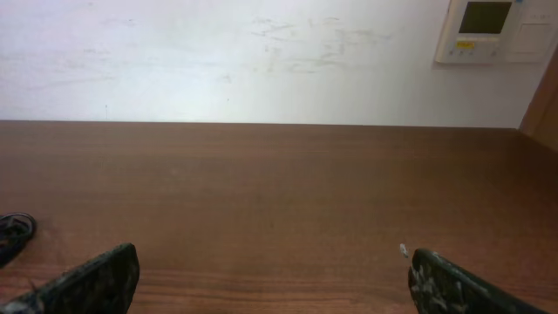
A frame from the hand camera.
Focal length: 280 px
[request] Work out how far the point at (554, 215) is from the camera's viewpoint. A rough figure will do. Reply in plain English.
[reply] From the viewpoint of this photo, the point at (554, 215) is 381 mm away.
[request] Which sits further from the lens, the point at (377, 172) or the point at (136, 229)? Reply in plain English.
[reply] Of the point at (136, 229) and the point at (377, 172), the more distant from the viewpoint is the point at (377, 172).
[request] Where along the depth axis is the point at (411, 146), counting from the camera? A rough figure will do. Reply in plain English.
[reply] The photo places the point at (411, 146) at a depth of 552 mm.
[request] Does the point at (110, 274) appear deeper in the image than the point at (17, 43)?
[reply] no
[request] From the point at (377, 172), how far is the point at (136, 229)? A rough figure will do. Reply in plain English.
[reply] As the crow flies, the point at (377, 172) to the point at (136, 229) is 363 mm.
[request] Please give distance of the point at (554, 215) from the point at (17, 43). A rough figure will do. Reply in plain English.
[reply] The distance separating the point at (554, 215) and the point at (17, 43) is roughly 942 mm.
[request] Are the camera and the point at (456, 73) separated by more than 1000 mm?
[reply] no
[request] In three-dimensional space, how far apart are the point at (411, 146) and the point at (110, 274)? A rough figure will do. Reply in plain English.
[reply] From the point at (411, 146) to the point at (110, 274) it is 568 mm.
